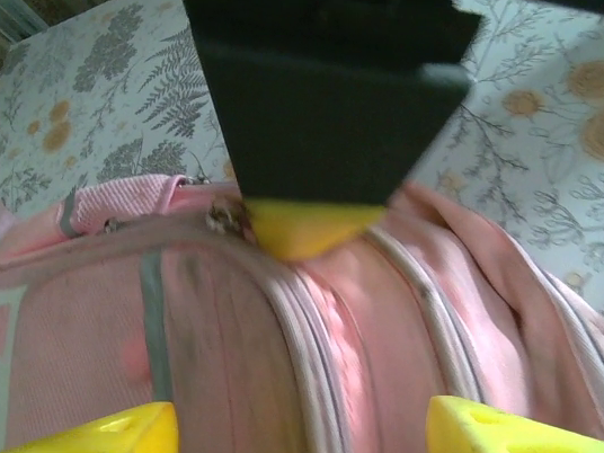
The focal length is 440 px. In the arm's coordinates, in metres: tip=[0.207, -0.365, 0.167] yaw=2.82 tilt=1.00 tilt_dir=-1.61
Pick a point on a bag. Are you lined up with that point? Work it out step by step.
Bag: at (301, 372)
Where the gripper would land if lowered straight down: (328, 430)
Error right in the picture ≈ -0.005 m
Error up in the picture ≈ 0.014 m
Picture right, in the arm's axes = (cos(yaw), sin(yaw)) = (cos(2.82), sin(2.82)) = (-0.949, 0.316)
Picture up, in the arm's axes = (-sin(yaw), cos(yaw)) = (-0.316, -0.949)
Move = error right · picture right + error up · picture up = -0.005 · (-0.949, 0.316) + 0.014 · (-0.316, -0.949) = (0.000, -0.015) m
Target = tip + move = (0.207, -0.365) + (0.000, -0.015) = (0.207, -0.380) m
Distance to move = √(0.000² + (-0.015)²) = 0.015 m
Lined up (within 0.02 m)? 0.015 < 0.02, so yes
